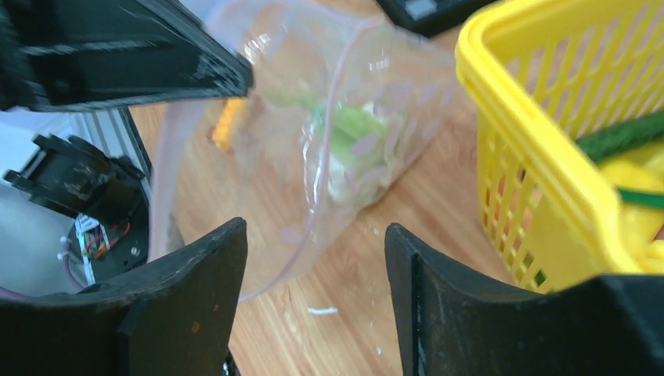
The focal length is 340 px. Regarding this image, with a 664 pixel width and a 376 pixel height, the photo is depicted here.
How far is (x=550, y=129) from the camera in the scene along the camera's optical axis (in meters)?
0.143

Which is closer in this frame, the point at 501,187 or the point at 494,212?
the point at 501,187

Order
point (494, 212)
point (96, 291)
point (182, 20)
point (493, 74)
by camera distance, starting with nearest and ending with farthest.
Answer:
point (96, 291) < point (182, 20) < point (493, 74) < point (494, 212)

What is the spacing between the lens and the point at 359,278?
375 mm

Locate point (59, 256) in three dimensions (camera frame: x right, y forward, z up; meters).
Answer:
(-0.392, 0.485, -0.103)

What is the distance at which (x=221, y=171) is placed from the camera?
1.616ft

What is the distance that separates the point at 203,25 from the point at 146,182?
1.444ft

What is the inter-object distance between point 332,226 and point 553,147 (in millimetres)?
288

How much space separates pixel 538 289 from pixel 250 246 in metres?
0.312

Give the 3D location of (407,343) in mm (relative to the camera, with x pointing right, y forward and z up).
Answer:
(25, 105, -49)

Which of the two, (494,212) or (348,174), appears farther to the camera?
(348,174)

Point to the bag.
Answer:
(313, 142)

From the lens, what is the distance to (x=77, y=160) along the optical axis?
387mm

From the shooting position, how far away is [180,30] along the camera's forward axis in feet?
0.430

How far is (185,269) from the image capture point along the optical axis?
0.293 feet

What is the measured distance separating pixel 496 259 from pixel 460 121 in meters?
0.180

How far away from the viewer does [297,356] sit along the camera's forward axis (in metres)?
0.354

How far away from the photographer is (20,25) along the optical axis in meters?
0.118
